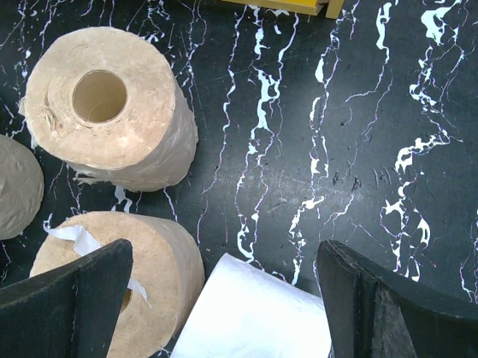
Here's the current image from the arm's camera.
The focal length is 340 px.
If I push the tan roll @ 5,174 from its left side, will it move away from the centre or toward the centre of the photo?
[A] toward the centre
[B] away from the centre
[A] toward the centre
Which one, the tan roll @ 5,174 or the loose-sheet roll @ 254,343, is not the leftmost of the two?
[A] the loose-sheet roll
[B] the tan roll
[A] the loose-sheet roll
